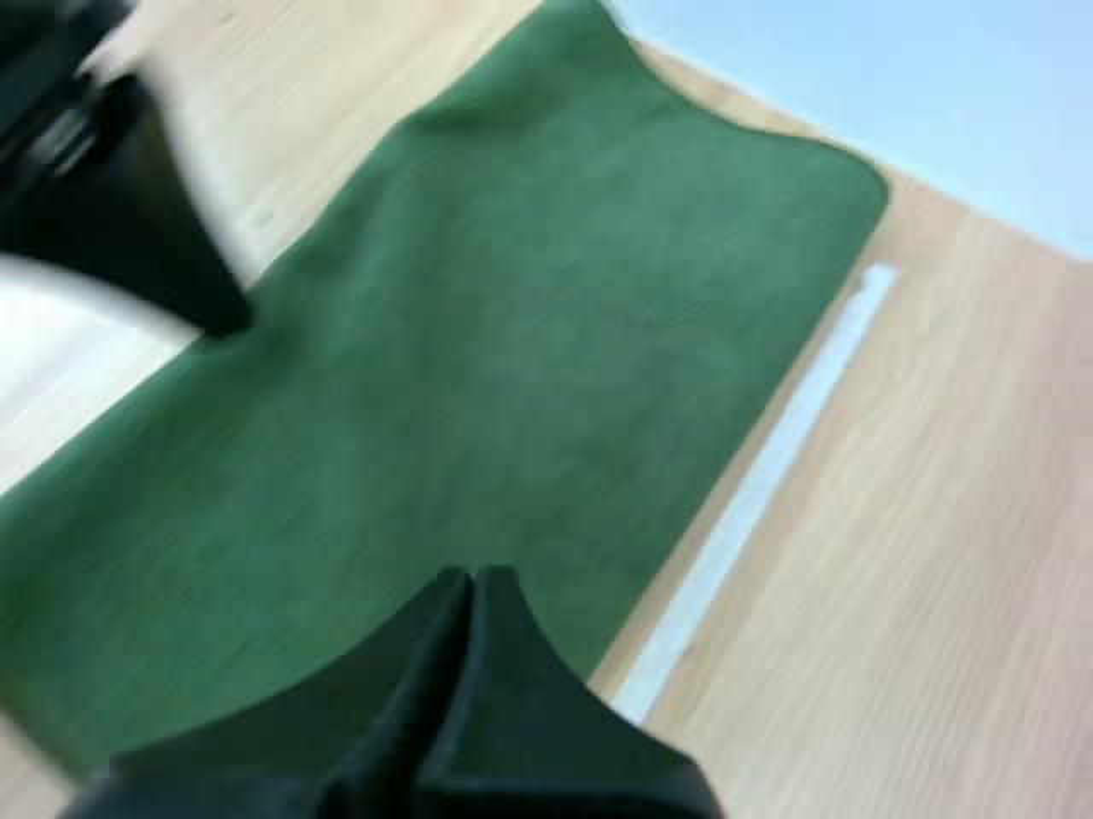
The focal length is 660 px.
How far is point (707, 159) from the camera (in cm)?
29.5
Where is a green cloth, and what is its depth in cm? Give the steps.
Pixel: (530, 333)
Edge pixels: (273, 265), (618, 629)
Apparent size = √((618 − 273)² + (629 − 265)²) = 502 px
Real size ≈ 19.1 cm
Distance from the camera = focal length × real size / apparent size = 660 × 19.1 / 502 = 25.1 cm
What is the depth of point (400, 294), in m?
0.263
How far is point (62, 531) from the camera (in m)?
0.224
